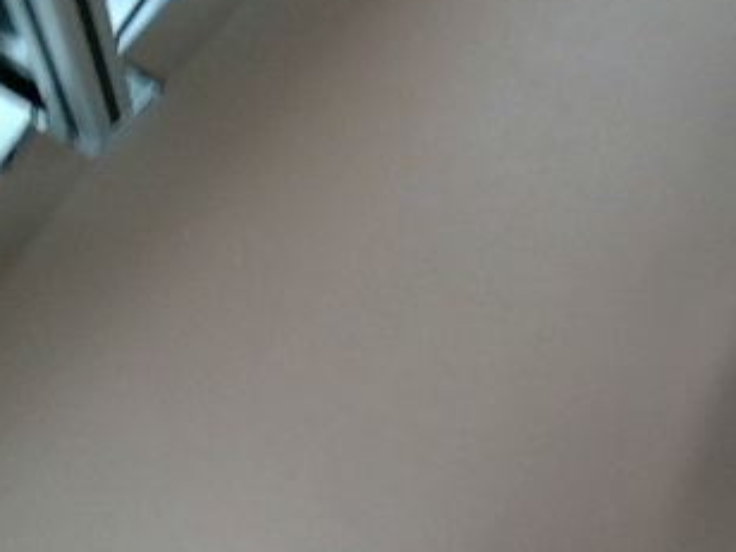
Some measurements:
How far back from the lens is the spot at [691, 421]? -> 0.575 metres
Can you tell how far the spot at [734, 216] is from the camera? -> 0.652 metres
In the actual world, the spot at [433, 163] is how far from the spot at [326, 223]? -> 0.090 metres
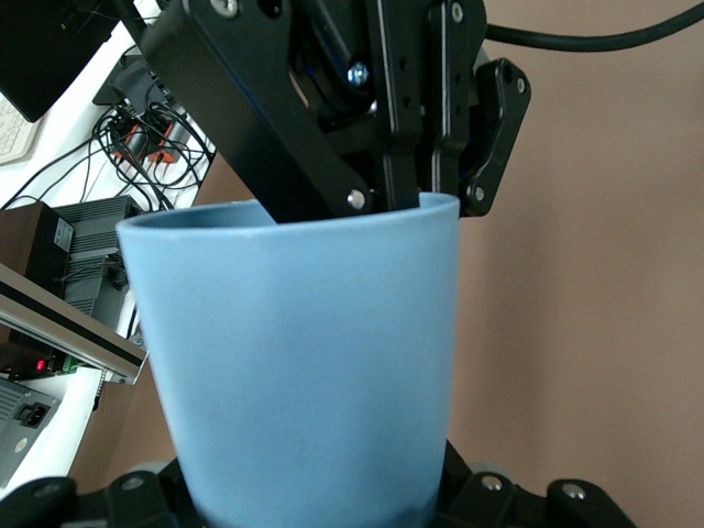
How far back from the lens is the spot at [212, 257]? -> 0.073 metres
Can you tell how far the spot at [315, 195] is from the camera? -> 0.100 metres
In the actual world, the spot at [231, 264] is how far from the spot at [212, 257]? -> 0.003 metres
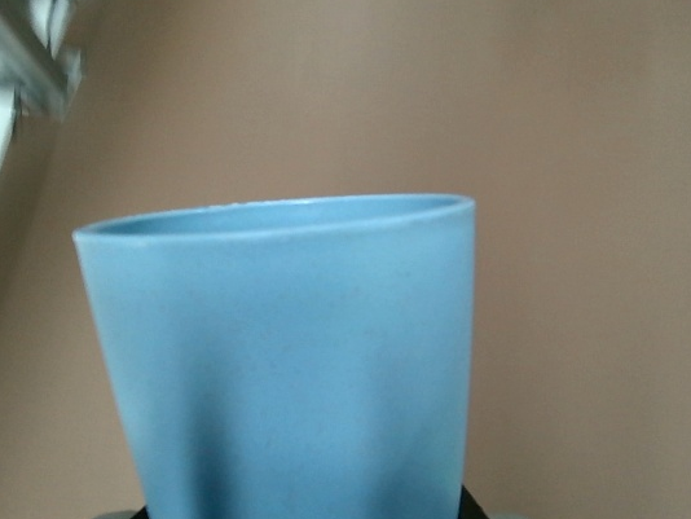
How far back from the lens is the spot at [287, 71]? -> 0.611 metres
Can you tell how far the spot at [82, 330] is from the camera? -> 0.505 metres
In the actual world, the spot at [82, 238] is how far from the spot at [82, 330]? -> 0.486 metres
